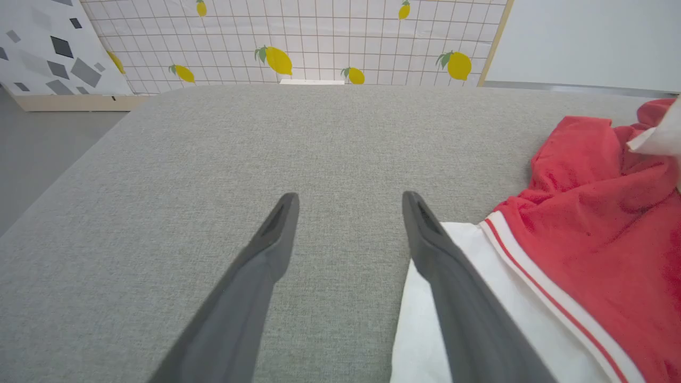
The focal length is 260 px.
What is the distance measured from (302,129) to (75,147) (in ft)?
3.639

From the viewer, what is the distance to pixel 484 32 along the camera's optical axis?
2.548ft

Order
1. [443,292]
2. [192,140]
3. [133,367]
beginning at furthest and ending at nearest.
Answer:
1. [192,140]
2. [133,367]
3. [443,292]

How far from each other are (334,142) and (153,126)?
0.239 meters

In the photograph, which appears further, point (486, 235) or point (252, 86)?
point (252, 86)

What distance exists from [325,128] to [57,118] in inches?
55.99

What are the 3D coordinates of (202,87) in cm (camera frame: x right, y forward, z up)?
(-22.3, 41.7, 15.2)

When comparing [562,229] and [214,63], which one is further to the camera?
[214,63]

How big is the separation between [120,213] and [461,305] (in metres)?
0.276

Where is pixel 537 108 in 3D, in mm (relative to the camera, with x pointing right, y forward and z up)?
(266, 343, 98)

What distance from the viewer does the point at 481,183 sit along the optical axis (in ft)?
0.765

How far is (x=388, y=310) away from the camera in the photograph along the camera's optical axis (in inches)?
6.45

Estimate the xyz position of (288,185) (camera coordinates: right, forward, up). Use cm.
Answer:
(-4.7, 23.6, -0.4)

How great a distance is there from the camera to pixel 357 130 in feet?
0.964

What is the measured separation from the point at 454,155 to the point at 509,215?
0.292 ft

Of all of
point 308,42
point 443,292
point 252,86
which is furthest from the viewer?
point 308,42

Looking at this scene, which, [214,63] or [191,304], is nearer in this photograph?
[191,304]

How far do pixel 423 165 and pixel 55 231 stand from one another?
1.110 feet

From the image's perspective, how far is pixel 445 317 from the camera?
0.066 m

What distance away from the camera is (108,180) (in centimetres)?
25.7

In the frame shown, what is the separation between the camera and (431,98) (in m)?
0.360

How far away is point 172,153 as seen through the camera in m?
0.278

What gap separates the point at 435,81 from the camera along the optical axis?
896 mm
